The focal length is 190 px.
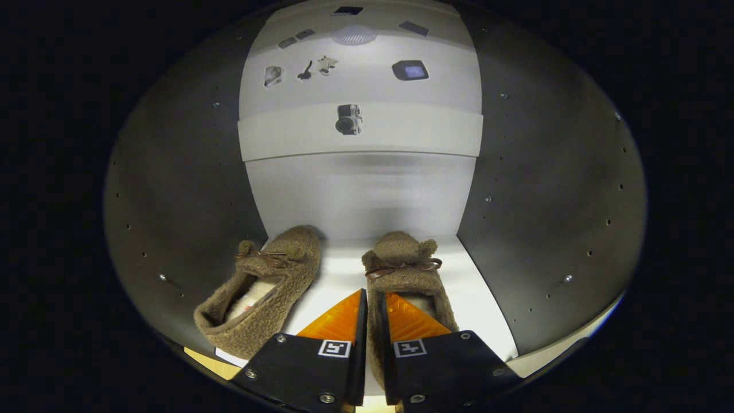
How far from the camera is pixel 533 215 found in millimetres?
131

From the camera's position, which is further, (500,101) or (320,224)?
(320,224)

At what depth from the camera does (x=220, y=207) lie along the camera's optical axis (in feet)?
0.576

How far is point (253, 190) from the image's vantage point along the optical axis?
0.805 ft

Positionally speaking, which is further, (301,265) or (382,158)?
(382,158)

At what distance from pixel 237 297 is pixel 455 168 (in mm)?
324

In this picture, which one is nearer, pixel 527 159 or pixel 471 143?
pixel 527 159

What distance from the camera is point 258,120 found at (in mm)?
190

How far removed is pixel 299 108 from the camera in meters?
0.189

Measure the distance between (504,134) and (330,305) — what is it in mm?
305

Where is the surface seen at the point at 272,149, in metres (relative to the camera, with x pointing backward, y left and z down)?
(-0.214, 0.135, -0.100)

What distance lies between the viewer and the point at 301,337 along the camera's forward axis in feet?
0.220

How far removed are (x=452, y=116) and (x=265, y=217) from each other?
32.8cm

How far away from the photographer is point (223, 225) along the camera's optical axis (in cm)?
18.1

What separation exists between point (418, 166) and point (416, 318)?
208mm

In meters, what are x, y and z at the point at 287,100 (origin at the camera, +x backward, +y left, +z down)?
(-0.181, 0.110, -0.168)

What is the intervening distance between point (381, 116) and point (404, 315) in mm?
234

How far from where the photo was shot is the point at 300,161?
0.228 m

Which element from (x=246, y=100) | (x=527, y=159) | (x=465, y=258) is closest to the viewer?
(x=527, y=159)

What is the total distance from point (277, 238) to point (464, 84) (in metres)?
0.348

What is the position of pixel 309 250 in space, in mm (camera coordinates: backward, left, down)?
(-213, 75, 51)

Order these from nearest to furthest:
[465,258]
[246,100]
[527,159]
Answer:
[527,159], [246,100], [465,258]

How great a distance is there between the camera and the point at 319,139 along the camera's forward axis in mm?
214
